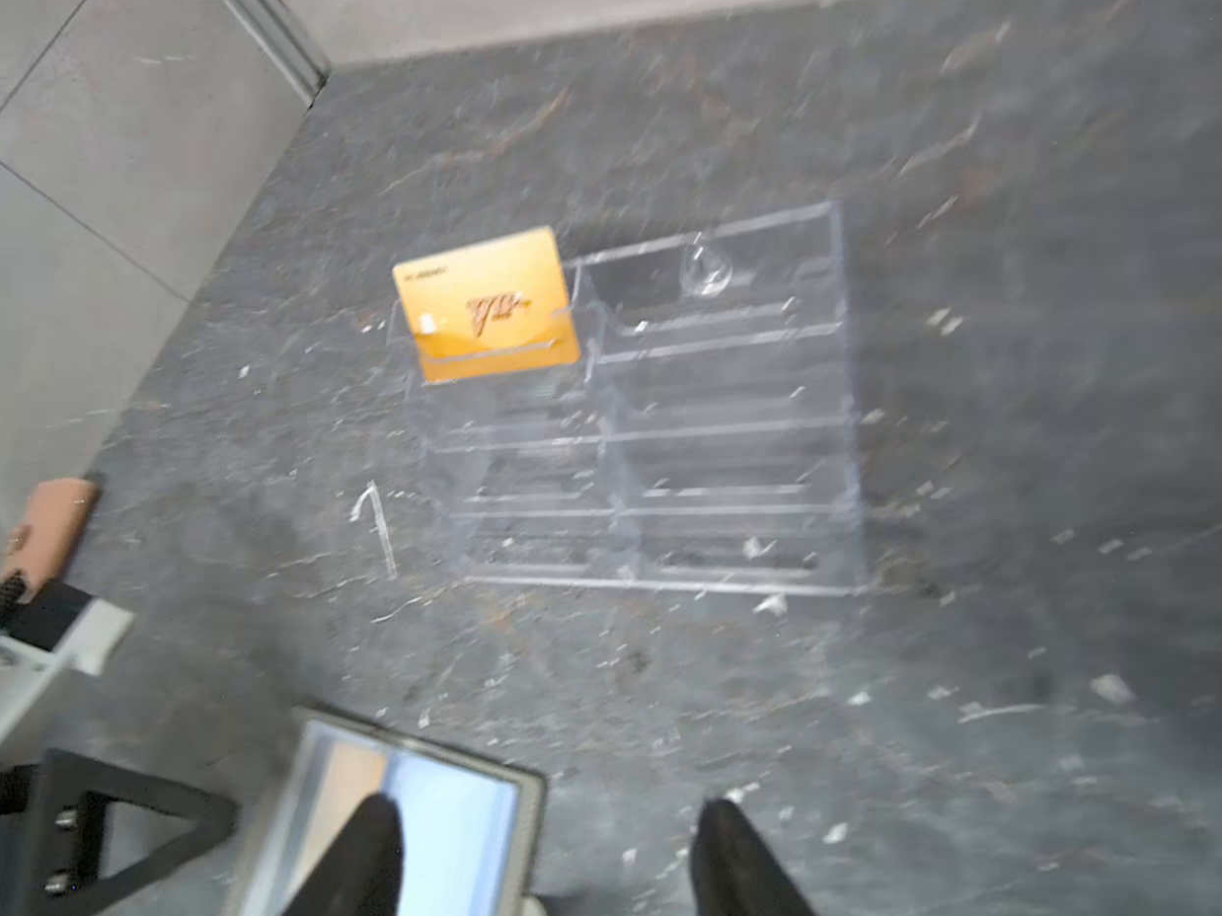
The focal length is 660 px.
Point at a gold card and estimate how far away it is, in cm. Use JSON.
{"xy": [483, 297], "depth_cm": 28.2}
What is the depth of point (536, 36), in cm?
56.1
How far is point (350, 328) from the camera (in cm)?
50.1
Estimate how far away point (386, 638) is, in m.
0.366
